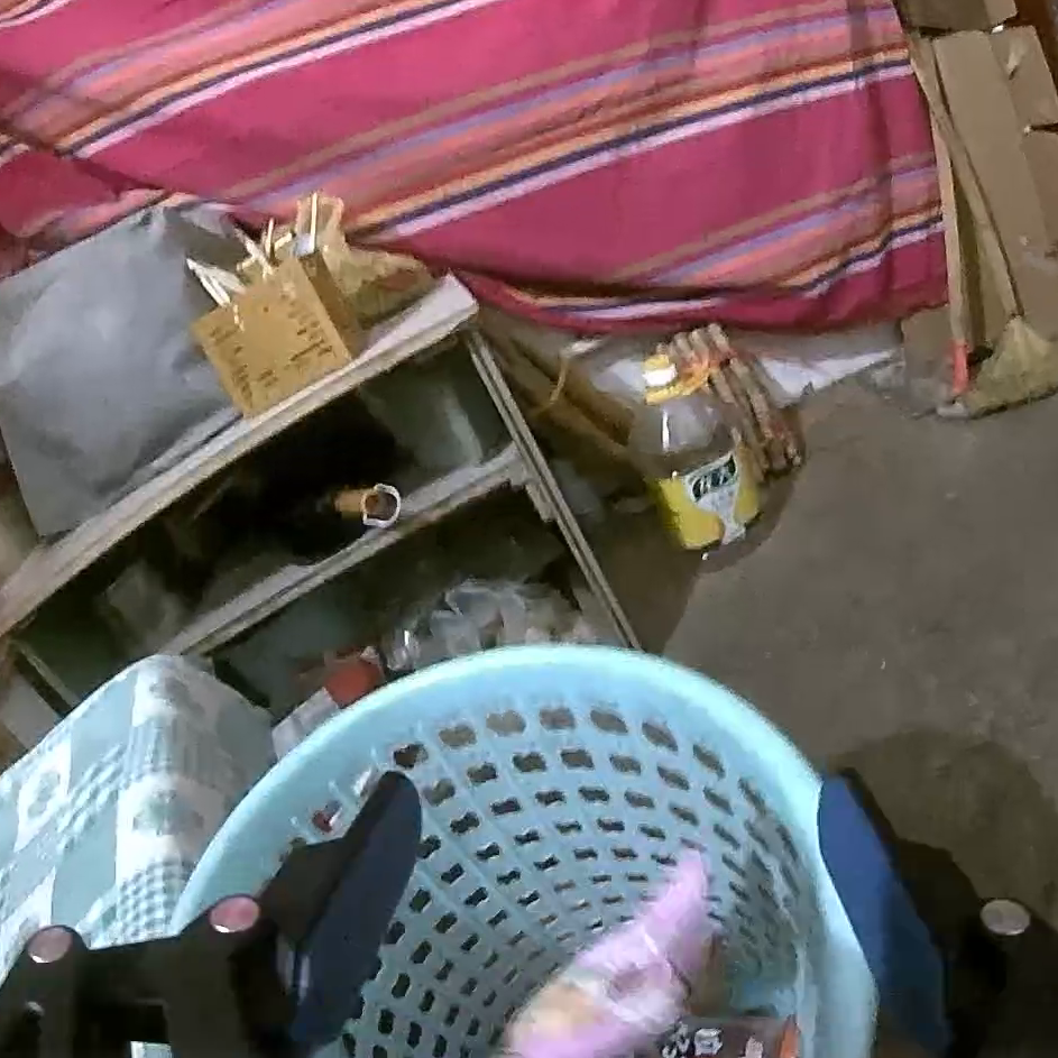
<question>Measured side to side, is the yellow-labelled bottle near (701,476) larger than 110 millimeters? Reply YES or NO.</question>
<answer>YES</answer>
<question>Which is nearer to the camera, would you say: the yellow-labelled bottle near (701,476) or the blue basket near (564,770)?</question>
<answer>the blue basket</answer>
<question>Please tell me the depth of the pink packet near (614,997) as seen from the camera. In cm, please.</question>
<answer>~27.7 centimeters</answer>
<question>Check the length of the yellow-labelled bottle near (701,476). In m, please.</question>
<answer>~0.305 meters</answer>
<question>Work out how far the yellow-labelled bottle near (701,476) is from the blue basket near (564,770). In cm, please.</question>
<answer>~76.3 centimeters</answer>
